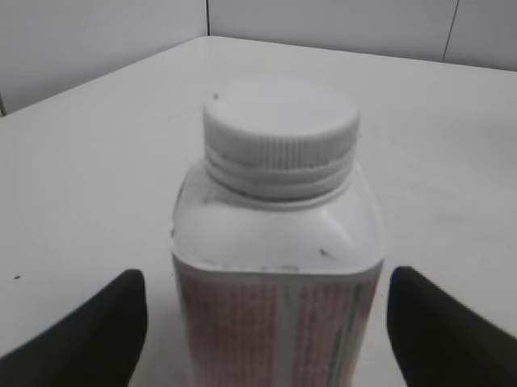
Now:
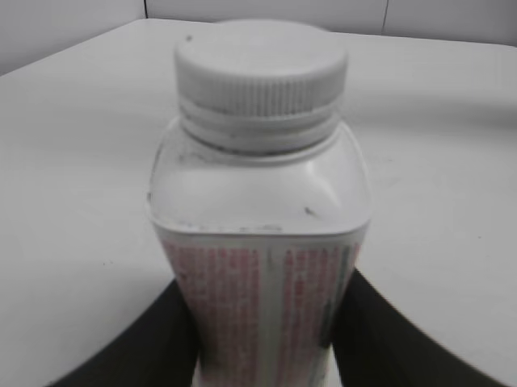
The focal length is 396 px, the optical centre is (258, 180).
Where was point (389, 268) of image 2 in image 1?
hidden
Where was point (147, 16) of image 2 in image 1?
[208, 33]
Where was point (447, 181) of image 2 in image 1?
[511, 223]
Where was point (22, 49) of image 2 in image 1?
[94, 62]
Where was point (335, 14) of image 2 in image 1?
[394, 39]
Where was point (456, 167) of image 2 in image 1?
out of view
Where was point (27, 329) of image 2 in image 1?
hidden
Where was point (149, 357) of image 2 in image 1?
on the gripper
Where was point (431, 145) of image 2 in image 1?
[495, 184]
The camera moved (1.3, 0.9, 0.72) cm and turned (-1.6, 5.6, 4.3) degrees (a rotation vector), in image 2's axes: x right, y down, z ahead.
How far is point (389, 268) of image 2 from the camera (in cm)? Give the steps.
Match in image 1: hidden, so can't triangulate
Estimated depth ~ 20.4 cm
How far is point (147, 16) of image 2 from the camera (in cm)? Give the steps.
Match in image 1: (208, 33)
Lens distortion: small
Corrected for the turn = (208, 33) rotated by (1.6, -5.6, -4.3) degrees = (156, 23)
Disparity in x = 156 - 147 = 9 px, too small to triangulate
Estimated depth ~ 73.7 cm
